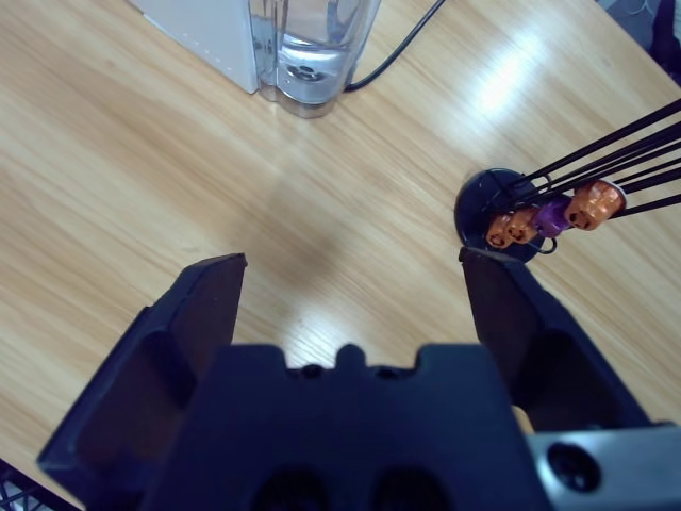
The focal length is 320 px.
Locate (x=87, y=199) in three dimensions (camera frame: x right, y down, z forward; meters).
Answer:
(-0.225, -0.061, 0.270)

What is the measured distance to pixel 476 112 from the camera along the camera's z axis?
0.355 m

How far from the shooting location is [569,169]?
0.376 m

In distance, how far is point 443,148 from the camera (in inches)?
13.51

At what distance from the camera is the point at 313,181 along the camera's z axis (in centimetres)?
31.2

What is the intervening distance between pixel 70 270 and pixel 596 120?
1.930 ft

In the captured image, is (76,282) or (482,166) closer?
(76,282)

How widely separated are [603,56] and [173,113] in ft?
1.720

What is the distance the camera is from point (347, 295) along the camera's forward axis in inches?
12.22

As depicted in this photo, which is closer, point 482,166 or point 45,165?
point 45,165

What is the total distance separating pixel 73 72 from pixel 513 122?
0.446 metres

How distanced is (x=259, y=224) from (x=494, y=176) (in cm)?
25.3

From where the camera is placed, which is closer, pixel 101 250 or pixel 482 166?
pixel 101 250

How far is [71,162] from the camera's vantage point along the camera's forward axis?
0.883ft

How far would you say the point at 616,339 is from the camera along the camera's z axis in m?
0.370

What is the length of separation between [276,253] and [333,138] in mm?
131

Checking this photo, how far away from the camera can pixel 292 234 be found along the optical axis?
0.304 m

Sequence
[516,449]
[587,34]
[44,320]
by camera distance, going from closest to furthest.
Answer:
[516,449], [44,320], [587,34]

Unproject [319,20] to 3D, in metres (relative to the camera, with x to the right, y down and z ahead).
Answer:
(-0.019, -0.163, 0.204)

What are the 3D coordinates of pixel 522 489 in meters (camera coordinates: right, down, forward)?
(0.022, 0.027, 0.039)

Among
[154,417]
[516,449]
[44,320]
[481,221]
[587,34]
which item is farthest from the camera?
[587,34]

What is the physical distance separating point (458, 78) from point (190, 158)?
0.297 metres

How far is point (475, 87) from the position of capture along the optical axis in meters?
0.356
